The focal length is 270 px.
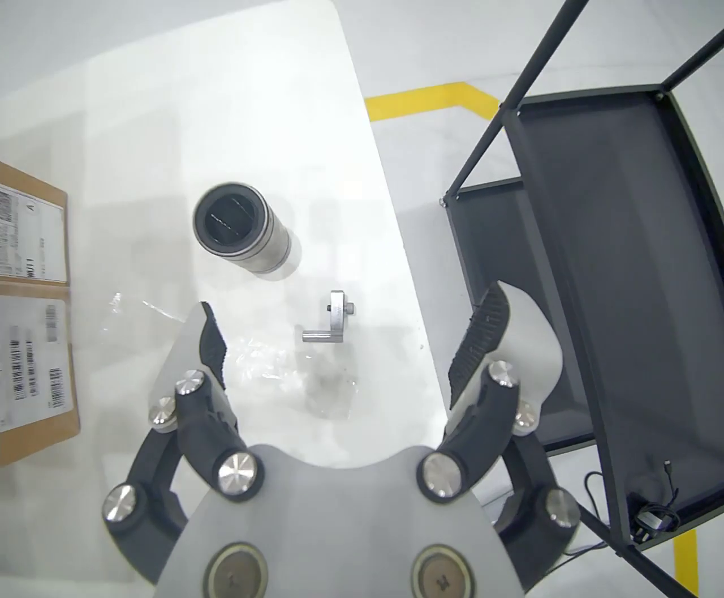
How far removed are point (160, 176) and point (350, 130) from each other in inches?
7.40

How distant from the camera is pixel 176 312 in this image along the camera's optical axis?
0.780 feet

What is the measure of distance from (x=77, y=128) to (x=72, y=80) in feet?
0.231

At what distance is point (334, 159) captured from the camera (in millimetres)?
251

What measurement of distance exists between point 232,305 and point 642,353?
0.633 metres

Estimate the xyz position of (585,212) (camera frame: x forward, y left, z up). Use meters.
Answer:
(0.453, -0.417, 0.134)

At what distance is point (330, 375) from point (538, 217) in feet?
1.513

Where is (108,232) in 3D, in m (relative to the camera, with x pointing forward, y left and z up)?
(0.247, 0.233, 0.053)

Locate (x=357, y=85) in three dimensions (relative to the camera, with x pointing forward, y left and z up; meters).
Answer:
(0.260, -0.005, 0.201)

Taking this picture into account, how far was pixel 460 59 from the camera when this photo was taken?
95.8 cm

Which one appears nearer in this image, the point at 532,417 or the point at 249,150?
the point at 532,417

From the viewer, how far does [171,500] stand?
0.067 metres

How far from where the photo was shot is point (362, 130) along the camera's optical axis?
25.4cm

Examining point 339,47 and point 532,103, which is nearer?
point 339,47

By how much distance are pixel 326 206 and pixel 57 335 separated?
0.897 ft

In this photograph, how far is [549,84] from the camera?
3.062 feet

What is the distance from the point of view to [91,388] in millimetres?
231

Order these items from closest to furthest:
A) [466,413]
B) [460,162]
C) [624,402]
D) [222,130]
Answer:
[466,413] < [222,130] < [624,402] < [460,162]

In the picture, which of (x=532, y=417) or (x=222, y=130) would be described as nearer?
(x=532, y=417)

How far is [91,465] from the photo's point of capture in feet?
0.732

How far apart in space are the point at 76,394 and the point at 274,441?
0.623 feet

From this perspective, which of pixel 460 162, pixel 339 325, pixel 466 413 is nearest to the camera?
pixel 466 413

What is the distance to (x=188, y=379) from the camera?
80 mm
